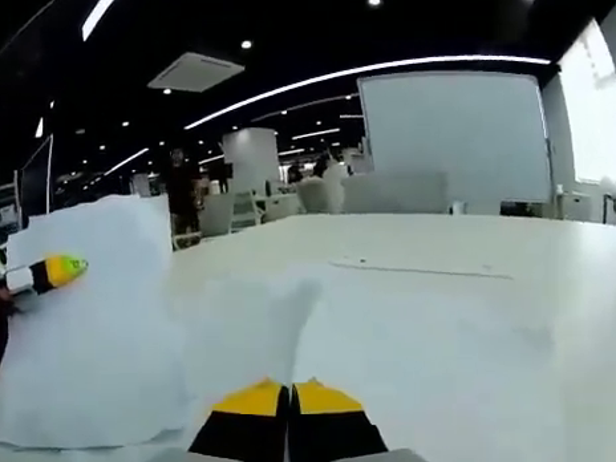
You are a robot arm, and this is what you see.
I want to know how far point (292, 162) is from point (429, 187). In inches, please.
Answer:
169.0 inches
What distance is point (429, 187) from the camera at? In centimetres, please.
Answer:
98.1 centimetres
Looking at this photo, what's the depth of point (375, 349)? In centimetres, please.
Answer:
20.5 centimetres
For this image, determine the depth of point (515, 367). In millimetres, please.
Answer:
146 millimetres
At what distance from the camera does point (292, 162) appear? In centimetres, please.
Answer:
506.8 centimetres
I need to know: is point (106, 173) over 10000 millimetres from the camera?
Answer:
Nope
